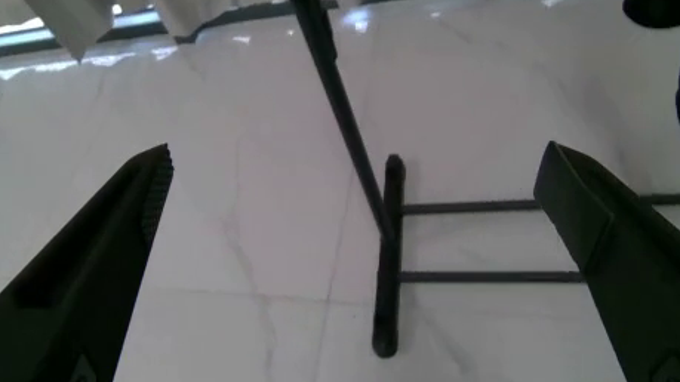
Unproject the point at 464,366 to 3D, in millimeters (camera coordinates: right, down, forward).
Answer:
(192, 272, 769)

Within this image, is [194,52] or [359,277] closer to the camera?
[359,277]

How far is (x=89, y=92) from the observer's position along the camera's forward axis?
147.0cm

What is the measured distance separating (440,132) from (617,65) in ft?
1.311

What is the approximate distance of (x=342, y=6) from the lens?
136.8 centimetres

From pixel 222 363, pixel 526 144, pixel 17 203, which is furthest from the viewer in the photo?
pixel 17 203

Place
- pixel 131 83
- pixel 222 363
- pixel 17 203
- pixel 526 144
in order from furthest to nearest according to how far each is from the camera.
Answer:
pixel 131 83 > pixel 17 203 > pixel 526 144 > pixel 222 363

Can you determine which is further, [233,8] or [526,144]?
[233,8]

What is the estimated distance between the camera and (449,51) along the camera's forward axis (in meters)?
1.199

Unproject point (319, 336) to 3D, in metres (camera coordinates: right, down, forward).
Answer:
(-0.037, 0.254, 0.850)

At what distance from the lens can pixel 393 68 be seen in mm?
1207

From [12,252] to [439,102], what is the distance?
1.087 metres

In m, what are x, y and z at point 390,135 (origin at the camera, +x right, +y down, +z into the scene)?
(0.111, -0.125, 1.084)

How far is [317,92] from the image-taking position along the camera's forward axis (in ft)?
3.991

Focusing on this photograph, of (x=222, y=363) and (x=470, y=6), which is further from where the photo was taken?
(x=470, y=6)

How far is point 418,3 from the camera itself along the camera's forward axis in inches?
52.22

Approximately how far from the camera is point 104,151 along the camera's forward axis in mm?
1286

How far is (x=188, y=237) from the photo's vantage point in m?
1.047

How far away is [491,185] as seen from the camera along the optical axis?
94.6cm

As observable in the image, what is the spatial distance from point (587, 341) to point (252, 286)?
1.888ft

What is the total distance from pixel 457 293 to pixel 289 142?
1.731 ft

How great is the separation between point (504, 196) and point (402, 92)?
0.371m

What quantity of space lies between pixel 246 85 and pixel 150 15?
0.507m
